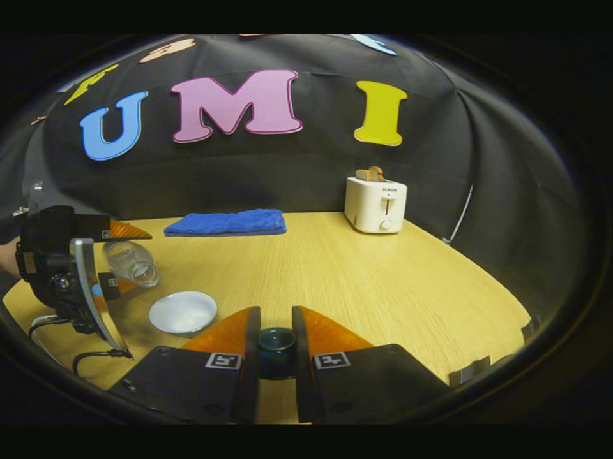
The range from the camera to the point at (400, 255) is 42.2 centimeters.
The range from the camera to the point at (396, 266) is 37.9 centimeters.
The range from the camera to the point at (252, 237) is 52.3 centimeters.
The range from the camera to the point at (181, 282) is 30.7 centimeters.
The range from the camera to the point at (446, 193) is 73.4 centimeters.
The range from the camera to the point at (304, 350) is 8.3 centimeters.
